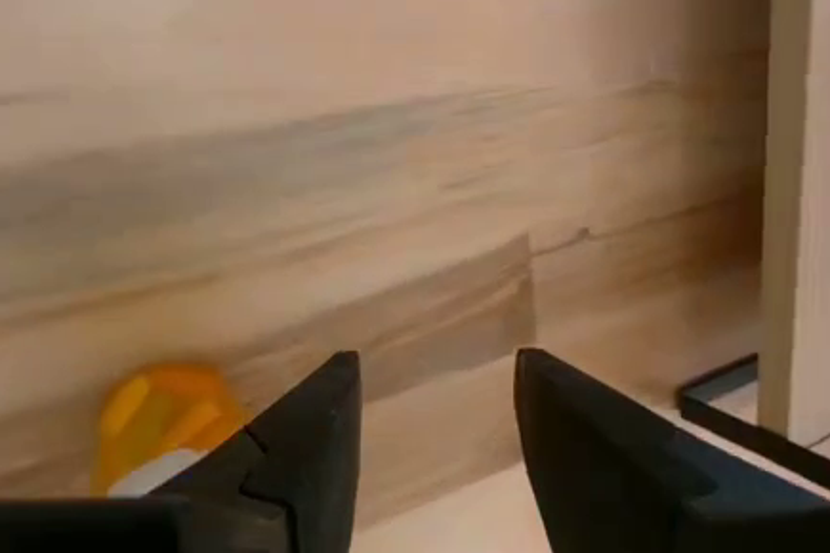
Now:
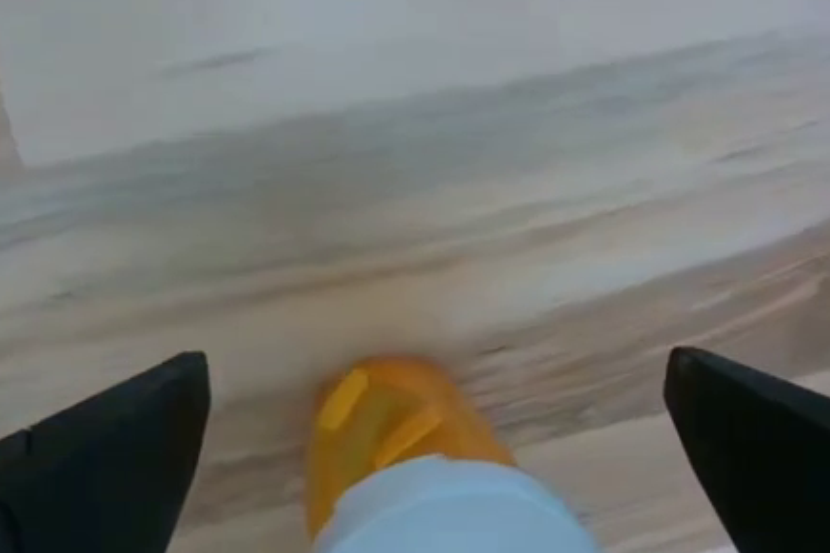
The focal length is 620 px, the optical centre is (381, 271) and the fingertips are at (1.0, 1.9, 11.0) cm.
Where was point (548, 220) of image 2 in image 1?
[302, 241]
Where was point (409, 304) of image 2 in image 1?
[183, 316]
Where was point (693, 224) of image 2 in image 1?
[421, 241]
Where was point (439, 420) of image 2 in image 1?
[216, 415]
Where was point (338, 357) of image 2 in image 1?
[120, 366]
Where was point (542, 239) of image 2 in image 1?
[298, 257]
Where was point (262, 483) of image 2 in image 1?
[54, 481]
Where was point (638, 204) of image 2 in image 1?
[376, 227]
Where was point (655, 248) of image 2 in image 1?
[391, 262]
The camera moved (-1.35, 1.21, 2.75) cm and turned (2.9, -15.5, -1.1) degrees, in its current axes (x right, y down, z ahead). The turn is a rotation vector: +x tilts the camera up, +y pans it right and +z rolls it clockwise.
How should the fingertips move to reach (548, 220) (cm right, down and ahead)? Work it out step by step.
In image 1: (302, 241)
Lens distortion: small
Corrected for the turn = (302, 241) rotated by (-2.9, 15.5, 1.1) degrees = (471, 273)
Shift in x = 471 - 548 = -77 px
Pixels from centre = 471 - 381 = 90 px
Depth = (focal length · move right - pixels from centre · move ahead) / shift = (620 · (-1.35) - 90 · 2.75) / (-77) = (-837 - 247.5) / (-77) = -1084.5 / (-77) = 14.1 cm
Right of the camera = (x - centre x) · depth / focal length = (548 - 381) · 14.1 / 620 = 3.8 cm
Down from the camera = (y - centre y) · depth / focal length = (220 - 271) · 14.1 / 620 = -1.2 cm
From the fingertips = (right, down, depth) - fingertips = (3.8, -1.2, 14.1) - (1.0, 1.9, 11.0) = (2.8, -3.1, 3.1) cm
Between the fingers? no
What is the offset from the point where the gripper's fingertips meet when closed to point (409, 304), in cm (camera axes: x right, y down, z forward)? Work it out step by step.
In image 1: (183, 316)
Lens distortion: small
Corrected for the turn = (183, 316) rotated by (-2.9, 15.5, 1.1) degrees = (356, 343)
Shift in x = 356 - 409 = -53 px
Pixels from centre = 356 - 381 = -25 px
Depth = (focal length · move right - pixels from centre · move ahead) / shift = (620 · (-1.35) - (-25) · 2.75) / (-53) = (-837 - (-68.75)) / (-53) = -768.25 / (-53) = 14.5 cm
Right of the camera = (x - centre x) · depth / focal length = (409 - 381) · 14.5 / 620 = 0.7 cm
Down from the camera = (y - centre y) · depth / focal length = (304 - 271) · 14.5 / 620 = 0.8 cm
From the fingertips = (right, down, depth) - fingertips = (0.7, 0.8, 14.5) - (1.0, 1.9, 11.0) = (-0.3, -1.1, 3.5) cm
Between the fingers? no
